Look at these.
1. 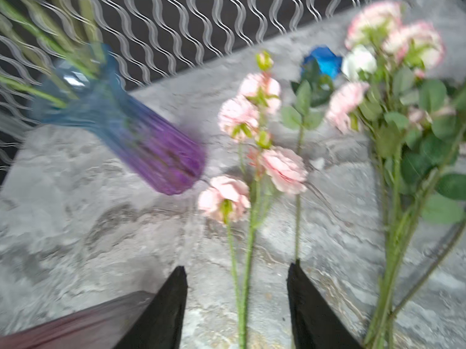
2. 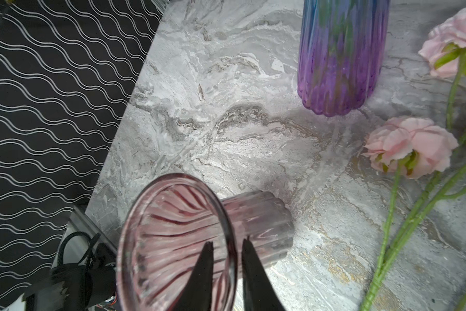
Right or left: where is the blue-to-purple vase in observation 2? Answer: right
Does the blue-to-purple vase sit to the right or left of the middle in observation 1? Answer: left
